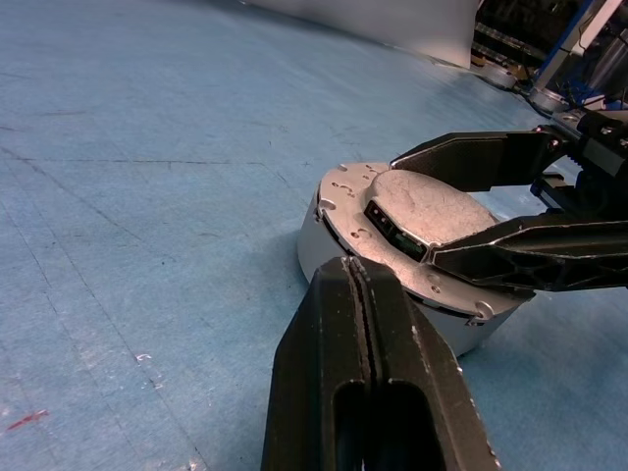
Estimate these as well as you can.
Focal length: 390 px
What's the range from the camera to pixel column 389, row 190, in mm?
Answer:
It's roughly 149 mm from the lens.
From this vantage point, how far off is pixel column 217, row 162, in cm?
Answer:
Close to 20.7 cm.
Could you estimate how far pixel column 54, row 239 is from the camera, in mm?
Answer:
Around 130 mm.
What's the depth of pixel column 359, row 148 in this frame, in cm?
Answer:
Estimated at 29.4 cm.
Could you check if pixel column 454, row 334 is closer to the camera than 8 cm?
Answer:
no
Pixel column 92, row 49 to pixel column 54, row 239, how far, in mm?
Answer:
About 196 mm.
